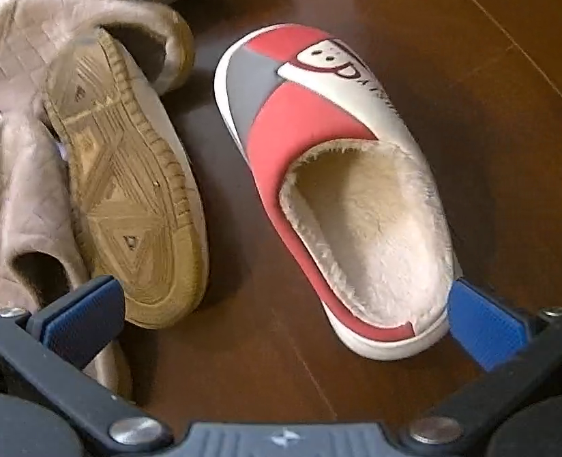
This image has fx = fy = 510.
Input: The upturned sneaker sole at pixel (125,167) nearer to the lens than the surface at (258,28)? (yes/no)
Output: Yes.
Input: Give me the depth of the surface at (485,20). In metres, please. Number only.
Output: 0.364
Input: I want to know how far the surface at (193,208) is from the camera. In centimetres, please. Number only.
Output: 34.1
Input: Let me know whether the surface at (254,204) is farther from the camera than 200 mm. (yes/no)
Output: Yes.
